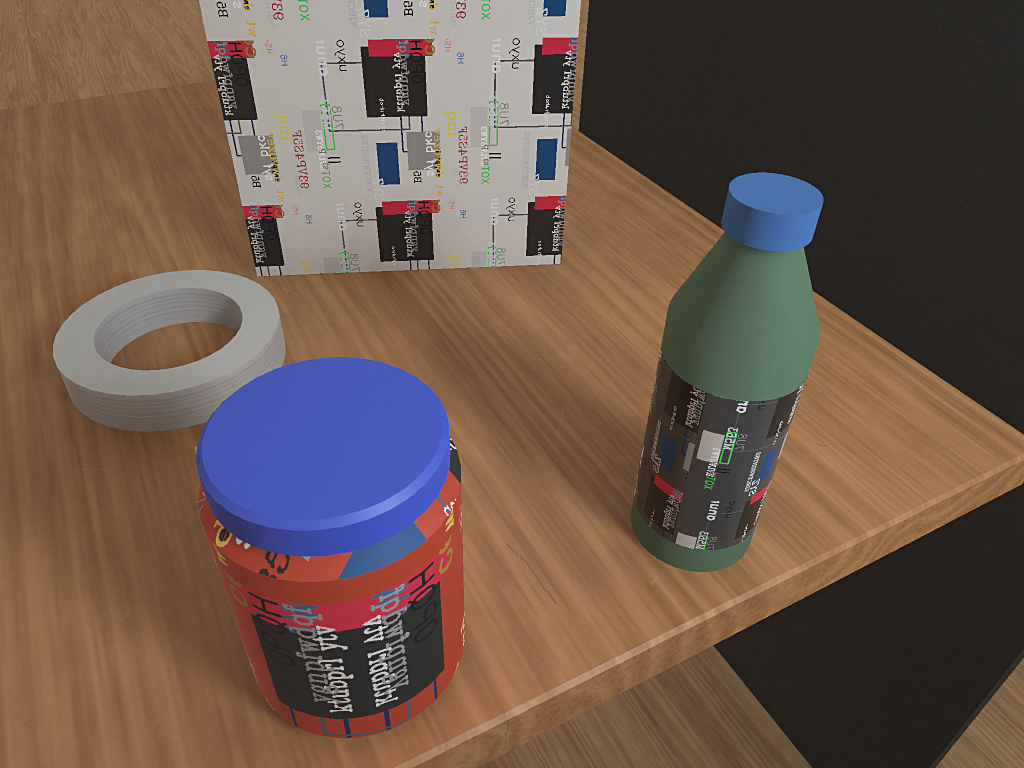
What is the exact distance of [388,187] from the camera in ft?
1.582

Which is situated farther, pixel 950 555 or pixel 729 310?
pixel 950 555

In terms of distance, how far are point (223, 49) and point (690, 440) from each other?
1.056 ft

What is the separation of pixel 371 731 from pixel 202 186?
0.469 meters

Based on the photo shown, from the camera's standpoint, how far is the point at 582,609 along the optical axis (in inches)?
12.80

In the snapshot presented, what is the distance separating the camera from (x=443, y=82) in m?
0.446

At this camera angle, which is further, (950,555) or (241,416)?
(950,555)

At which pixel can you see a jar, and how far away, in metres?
(338, 540), 0.214 metres

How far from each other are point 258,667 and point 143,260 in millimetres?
351

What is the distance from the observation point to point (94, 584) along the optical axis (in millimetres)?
329

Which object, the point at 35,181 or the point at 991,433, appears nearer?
the point at 991,433

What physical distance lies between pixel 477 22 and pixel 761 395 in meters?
0.271

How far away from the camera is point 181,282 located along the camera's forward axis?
0.461m

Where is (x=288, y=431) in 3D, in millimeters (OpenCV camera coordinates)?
(-66, 14, 235)

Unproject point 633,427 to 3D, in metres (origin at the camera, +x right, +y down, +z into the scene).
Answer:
(0.063, 0.023, 0.410)

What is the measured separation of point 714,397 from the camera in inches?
11.06

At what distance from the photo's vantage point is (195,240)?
0.545 metres

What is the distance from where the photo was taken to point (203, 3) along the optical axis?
0.406 m
